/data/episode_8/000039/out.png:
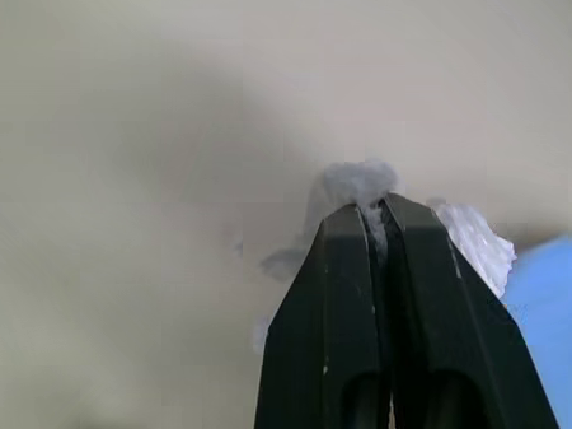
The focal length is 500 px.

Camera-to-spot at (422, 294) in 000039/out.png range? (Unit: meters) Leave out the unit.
0.065
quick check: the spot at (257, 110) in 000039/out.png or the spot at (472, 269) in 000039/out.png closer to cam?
spot at (472, 269) in 000039/out.png
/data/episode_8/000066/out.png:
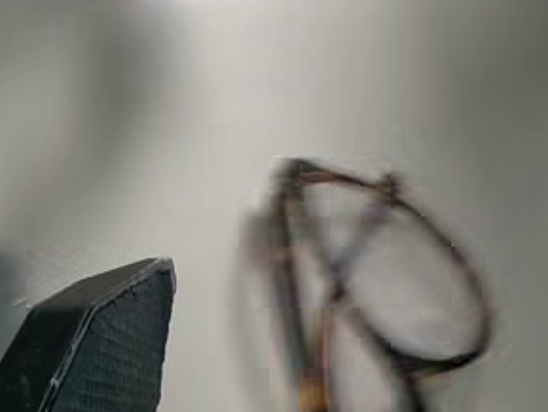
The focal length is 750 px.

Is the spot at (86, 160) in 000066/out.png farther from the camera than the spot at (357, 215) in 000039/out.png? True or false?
true
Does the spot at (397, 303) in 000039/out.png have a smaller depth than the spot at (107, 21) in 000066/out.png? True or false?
true
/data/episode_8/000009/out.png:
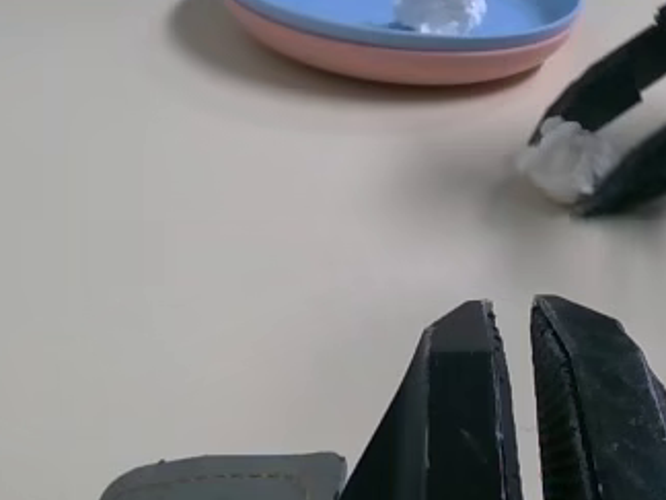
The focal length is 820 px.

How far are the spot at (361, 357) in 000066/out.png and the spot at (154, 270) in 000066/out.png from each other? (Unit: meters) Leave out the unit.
0.073
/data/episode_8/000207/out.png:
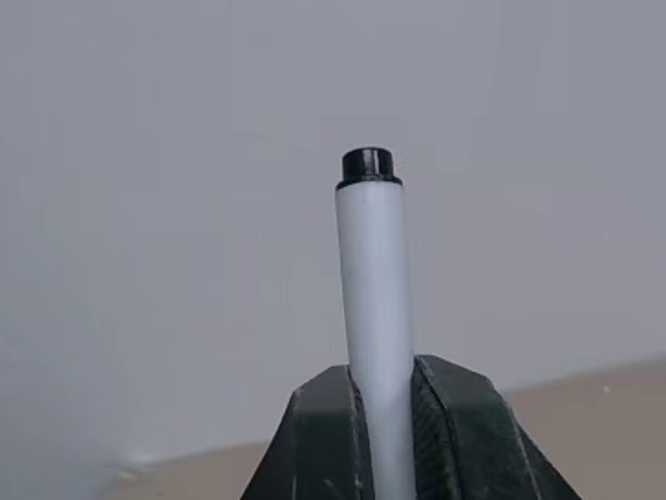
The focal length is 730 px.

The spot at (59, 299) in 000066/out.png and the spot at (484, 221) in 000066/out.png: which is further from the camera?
spot at (484, 221) in 000066/out.png
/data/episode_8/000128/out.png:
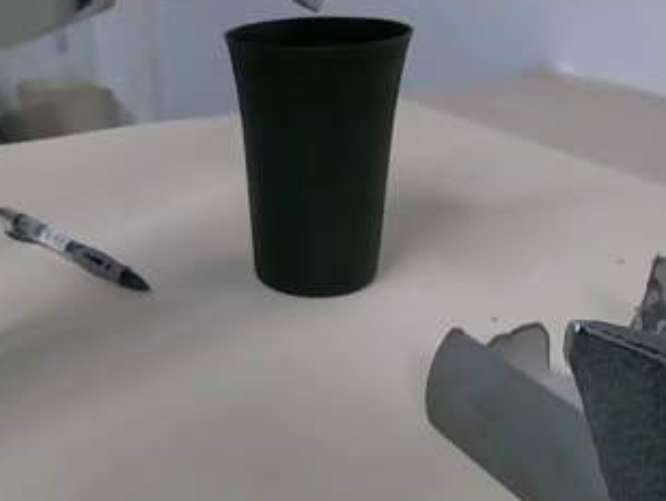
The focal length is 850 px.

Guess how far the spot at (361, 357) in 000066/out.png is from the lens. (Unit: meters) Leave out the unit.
0.164
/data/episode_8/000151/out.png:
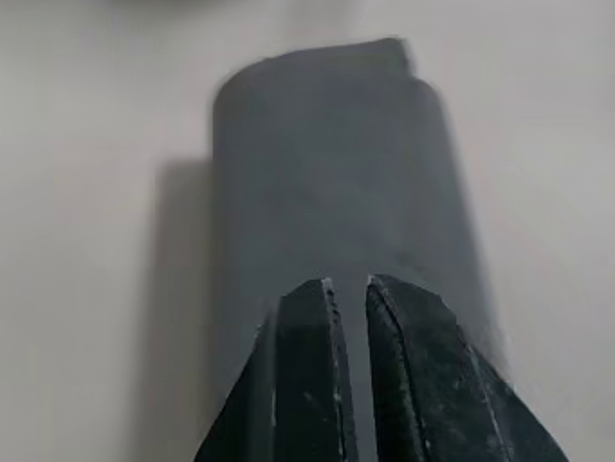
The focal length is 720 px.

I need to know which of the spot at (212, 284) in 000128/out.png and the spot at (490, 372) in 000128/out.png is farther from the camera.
spot at (212, 284) in 000128/out.png
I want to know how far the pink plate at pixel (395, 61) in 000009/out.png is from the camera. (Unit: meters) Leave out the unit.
0.361
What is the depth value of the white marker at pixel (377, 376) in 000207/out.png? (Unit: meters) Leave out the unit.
0.090
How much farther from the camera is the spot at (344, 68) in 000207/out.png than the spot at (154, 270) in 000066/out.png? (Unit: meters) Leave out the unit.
0.380
